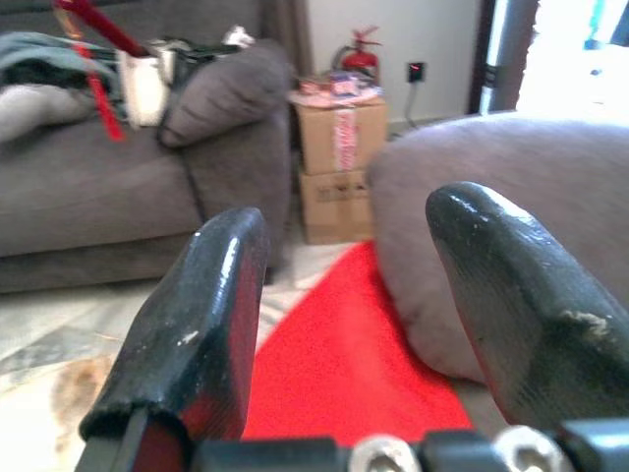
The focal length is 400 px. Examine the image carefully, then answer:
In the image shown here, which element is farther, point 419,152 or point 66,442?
point 66,442

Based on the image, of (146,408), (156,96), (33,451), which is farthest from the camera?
(156,96)

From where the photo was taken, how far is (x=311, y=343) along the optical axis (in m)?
0.374

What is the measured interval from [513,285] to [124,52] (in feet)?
3.255

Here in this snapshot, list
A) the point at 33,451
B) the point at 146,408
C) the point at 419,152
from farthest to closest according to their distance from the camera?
the point at 33,451 > the point at 419,152 > the point at 146,408

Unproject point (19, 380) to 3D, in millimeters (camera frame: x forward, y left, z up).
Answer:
(876, 653, -324)

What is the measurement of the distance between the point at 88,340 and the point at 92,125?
1.695 feet

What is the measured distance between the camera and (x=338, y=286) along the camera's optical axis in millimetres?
402

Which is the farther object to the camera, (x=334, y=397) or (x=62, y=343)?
(x=62, y=343)

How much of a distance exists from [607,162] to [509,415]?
345 mm

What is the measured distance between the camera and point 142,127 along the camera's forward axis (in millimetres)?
937

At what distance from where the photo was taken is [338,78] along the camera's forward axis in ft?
3.252

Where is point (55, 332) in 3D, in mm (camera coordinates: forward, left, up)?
(983, 644, -248)

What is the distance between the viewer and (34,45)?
950 mm

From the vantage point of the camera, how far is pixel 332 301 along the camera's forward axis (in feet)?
1.281

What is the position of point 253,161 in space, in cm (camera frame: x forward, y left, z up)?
(85.0, 13.1, 15.3)

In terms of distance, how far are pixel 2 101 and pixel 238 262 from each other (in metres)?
1.023

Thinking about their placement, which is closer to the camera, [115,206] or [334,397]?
[334,397]

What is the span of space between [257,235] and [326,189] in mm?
1014

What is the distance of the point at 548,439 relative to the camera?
2.09 inches

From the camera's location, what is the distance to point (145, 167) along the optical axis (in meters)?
0.840

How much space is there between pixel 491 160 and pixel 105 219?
2.655 feet

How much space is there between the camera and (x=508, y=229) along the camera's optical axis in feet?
0.233
